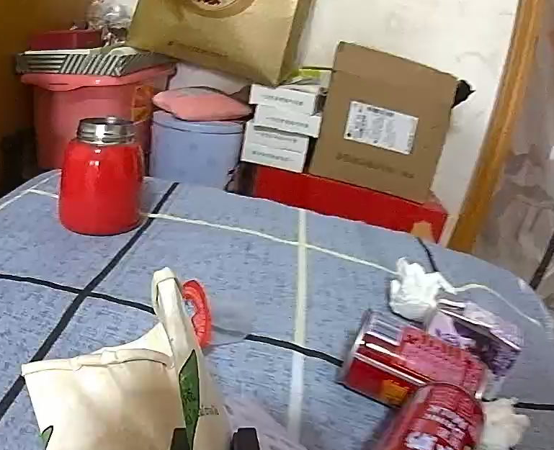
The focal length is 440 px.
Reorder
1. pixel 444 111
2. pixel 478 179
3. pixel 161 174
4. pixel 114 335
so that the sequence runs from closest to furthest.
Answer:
pixel 114 335 → pixel 444 111 → pixel 161 174 → pixel 478 179

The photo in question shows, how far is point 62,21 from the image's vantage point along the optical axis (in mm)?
799

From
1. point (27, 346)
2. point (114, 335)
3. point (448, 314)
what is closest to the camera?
point (27, 346)

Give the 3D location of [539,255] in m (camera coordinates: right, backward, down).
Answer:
(0.880, -1.296, 0.053)

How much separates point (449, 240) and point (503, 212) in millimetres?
373

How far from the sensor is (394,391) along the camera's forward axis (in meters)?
0.242

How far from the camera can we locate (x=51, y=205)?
42.4 centimetres

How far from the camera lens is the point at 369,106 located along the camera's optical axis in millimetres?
800

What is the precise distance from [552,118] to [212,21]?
3.355ft

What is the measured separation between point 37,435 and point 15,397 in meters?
0.031

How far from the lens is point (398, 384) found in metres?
0.240

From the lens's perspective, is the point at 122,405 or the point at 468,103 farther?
the point at 468,103

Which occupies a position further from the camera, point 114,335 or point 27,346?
point 114,335

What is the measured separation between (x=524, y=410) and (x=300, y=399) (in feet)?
0.612

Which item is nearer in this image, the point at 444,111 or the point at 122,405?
the point at 122,405

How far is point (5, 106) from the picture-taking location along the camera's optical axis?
693 mm

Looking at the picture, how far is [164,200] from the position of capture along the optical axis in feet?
1.581

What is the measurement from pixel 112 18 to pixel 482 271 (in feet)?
2.879

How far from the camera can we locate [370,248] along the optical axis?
19.03 inches

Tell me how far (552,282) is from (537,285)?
6.4cm

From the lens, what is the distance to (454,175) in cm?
99.1

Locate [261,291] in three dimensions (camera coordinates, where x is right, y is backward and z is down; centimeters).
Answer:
(-1.2, -35.0, 5.3)

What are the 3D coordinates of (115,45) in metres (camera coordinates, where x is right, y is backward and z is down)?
(-0.297, -0.785, -0.370)
